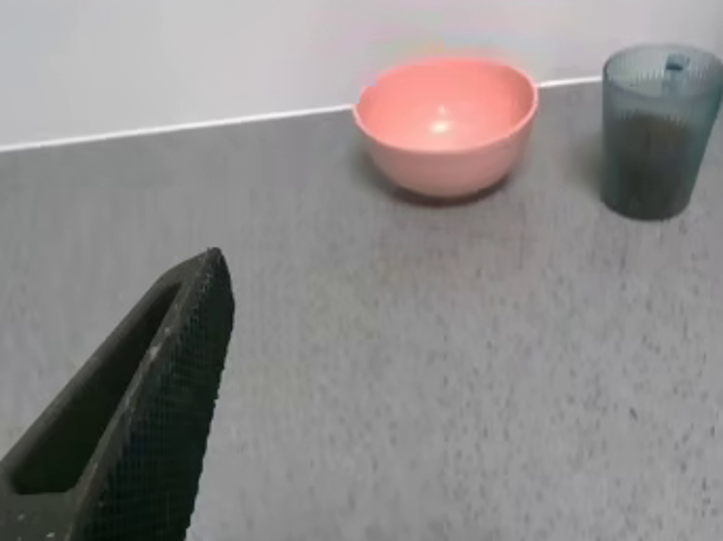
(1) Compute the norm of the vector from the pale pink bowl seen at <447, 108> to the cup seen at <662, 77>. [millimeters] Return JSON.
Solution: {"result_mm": 189}
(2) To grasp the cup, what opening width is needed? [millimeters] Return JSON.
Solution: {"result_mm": 72}
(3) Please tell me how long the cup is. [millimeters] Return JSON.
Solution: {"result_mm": 132}
